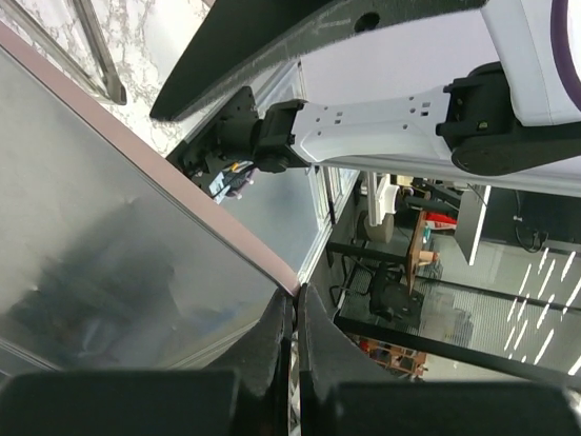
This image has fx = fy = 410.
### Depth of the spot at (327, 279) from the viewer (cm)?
That's 276.0cm.

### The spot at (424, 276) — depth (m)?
The spot at (424, 276) sits about 3.175m away.

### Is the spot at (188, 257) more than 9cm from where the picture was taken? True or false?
true

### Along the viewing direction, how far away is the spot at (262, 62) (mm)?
Maybe 146mm.

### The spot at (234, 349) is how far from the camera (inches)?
Roughly 3.2in from the viewpoint.

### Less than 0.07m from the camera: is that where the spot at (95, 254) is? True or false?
false

